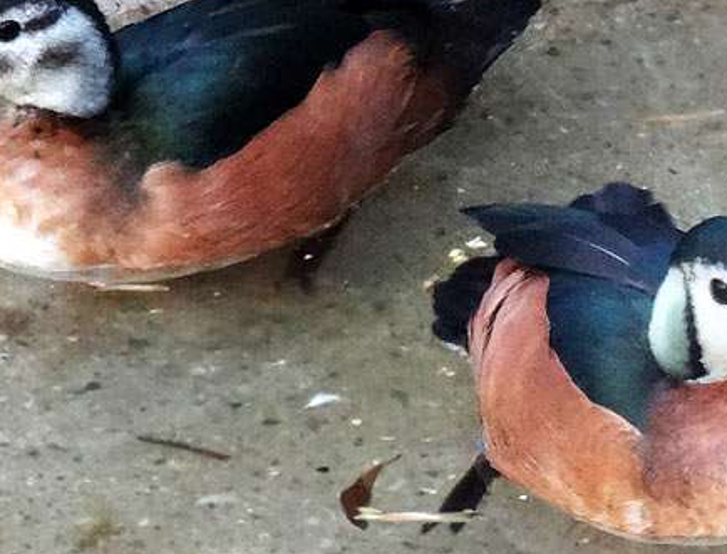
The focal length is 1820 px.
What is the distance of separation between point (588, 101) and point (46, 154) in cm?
132

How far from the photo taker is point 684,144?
13.5 ft

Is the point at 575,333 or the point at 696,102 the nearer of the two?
the point at 575,333

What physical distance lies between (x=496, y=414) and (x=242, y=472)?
1.62 feet

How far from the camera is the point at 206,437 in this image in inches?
135

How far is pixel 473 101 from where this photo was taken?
14.1 ft

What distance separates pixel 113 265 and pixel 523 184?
3.10 feet

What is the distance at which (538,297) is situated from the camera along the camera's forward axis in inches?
127

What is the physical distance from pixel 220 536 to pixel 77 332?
694mm

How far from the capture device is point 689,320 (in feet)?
9.59

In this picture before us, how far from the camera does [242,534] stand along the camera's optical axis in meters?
3.20

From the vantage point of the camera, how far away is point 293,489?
3.29 metres

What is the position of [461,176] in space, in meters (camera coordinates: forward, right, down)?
(4.09, 0.22, -0.23)

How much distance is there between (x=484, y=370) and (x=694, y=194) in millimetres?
920

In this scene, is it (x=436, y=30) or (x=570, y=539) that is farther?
(x=436, y=30)

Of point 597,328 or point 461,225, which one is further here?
point 461,225

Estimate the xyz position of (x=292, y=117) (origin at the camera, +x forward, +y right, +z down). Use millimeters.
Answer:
(3710, -145, -324)

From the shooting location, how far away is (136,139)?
3.68 meters

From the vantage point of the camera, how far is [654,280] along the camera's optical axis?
3.18 meters

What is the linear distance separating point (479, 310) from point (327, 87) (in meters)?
0.65

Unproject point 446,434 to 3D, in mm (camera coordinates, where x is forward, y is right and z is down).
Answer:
(3400, 154, 293)
